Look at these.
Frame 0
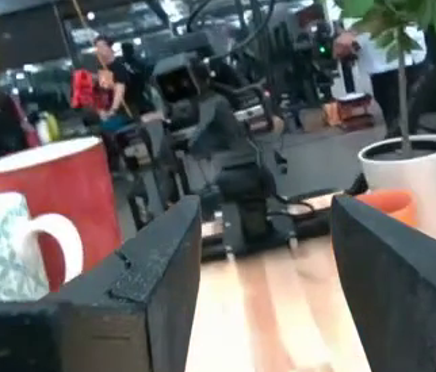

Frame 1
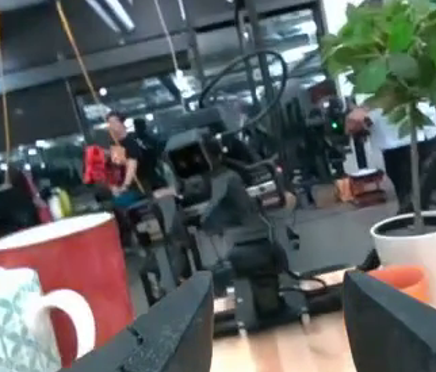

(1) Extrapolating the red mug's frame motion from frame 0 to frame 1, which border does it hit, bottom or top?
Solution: bottom
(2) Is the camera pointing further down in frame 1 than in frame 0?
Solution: no
